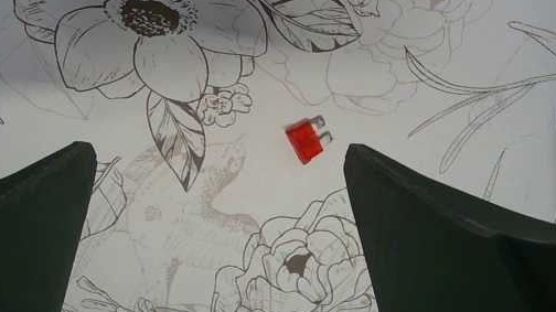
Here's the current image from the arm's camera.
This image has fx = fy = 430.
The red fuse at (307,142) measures two centimetres across.
